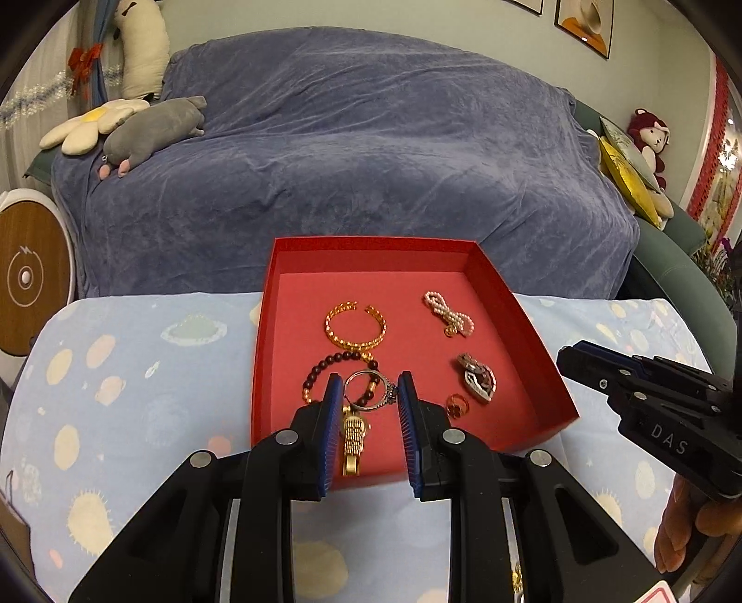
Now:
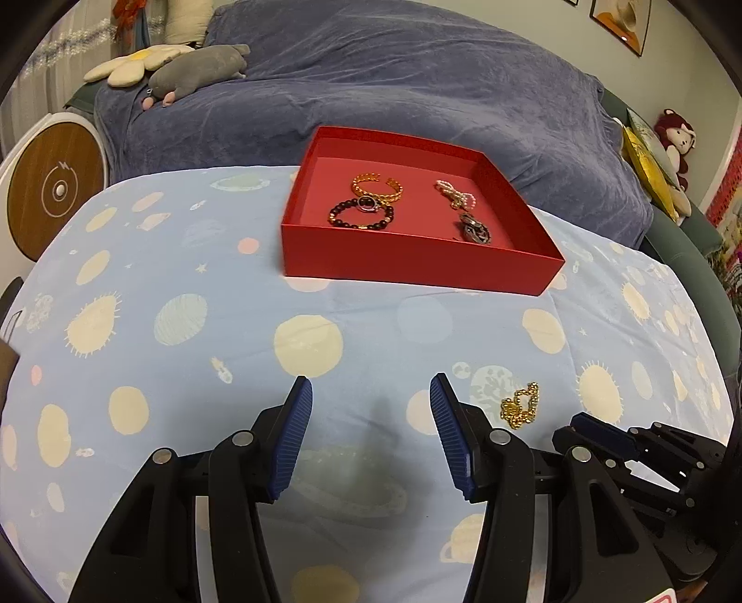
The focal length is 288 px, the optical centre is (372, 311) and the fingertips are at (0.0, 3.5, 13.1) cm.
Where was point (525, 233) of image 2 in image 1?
[534, 367]
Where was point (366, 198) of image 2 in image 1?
[343, 352]
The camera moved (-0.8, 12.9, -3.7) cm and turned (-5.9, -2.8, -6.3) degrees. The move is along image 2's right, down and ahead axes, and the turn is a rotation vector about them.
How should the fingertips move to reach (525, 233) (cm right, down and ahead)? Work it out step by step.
Match in image 1: (534, 367)
Lens distortion: too large to triangulate
Depth ≈ 27.1 cm
Right of the camera ≈ 16.5 cm
Down from the camera ≈ -8.5 cm
From the fingertips = (right, down, depth) − fingertips = (16.5, -8.5, 27.1) − (0.0, 3.5, 13.1) = (16.5, -12.0, 14.0) cm
Is that point where the fingertips would close? no
